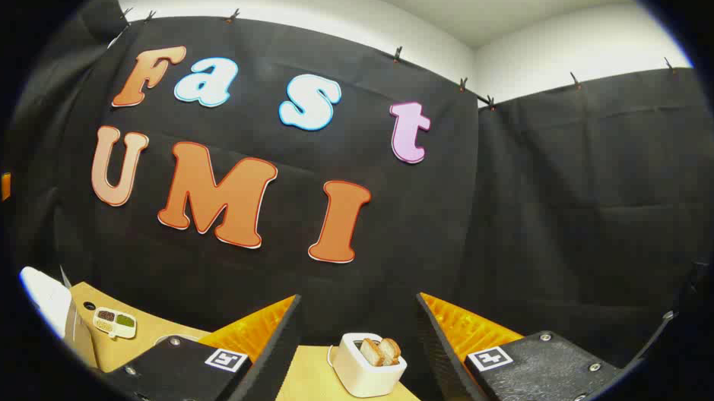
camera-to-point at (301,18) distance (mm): 1069
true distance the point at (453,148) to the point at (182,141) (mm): 1157
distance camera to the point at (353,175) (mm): 906
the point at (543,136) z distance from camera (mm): 839
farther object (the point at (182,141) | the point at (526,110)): point at (526,110)
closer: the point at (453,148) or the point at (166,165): point at (166,165)
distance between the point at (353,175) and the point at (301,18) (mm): 1208
